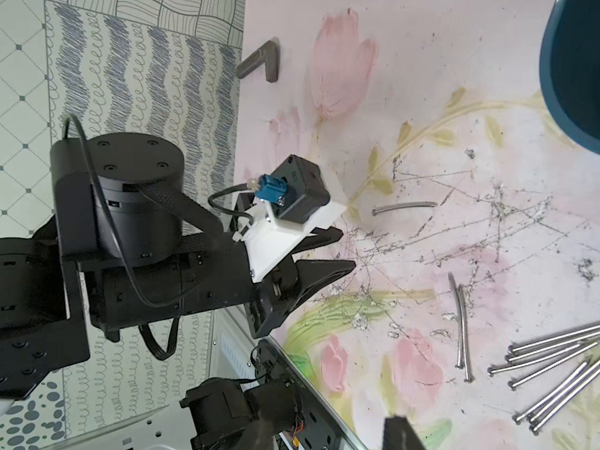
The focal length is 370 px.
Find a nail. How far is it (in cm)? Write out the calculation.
Pixel: (521, 416)
Edges: (514, 421), (589, 363)
Size in pixels = sqrt((589 - 514)^2 + (421 - 363)^2) = 95 px
True size: about 7.0 cm
Distance = focal length * true size / size in pixels = 370 * 7.0 / 95 = 27.3 cm
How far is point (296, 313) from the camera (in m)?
0.518
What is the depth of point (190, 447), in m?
0.413
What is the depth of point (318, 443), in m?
0.472
